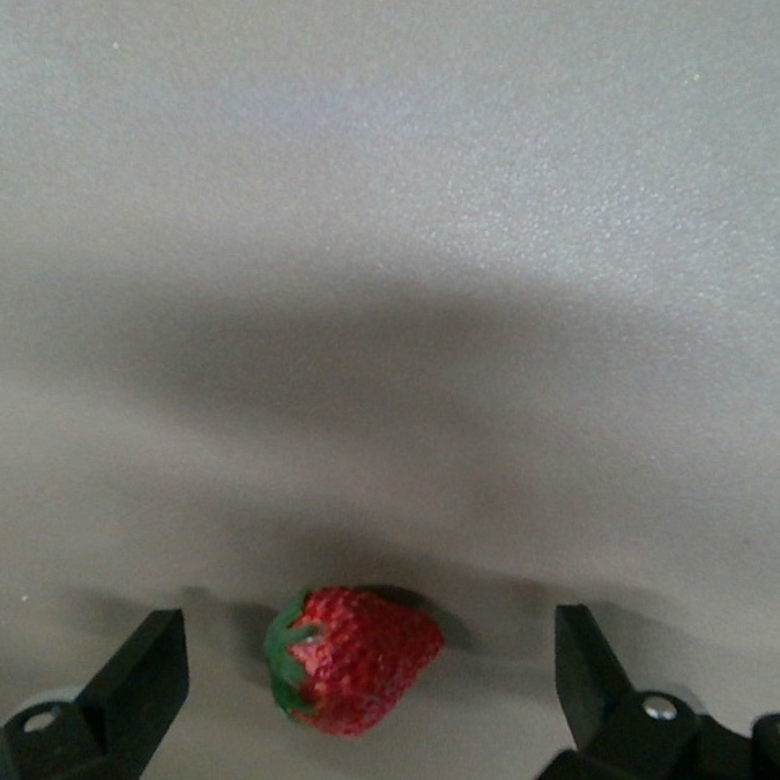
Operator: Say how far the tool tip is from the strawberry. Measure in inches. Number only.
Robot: 1.1
